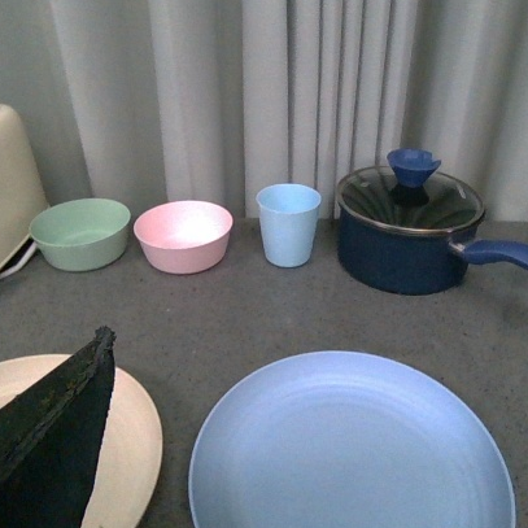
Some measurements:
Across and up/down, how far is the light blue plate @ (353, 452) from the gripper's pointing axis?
Right: 4.6 cm and down: 26.9 cm.
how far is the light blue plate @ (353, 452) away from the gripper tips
32.8 cm.
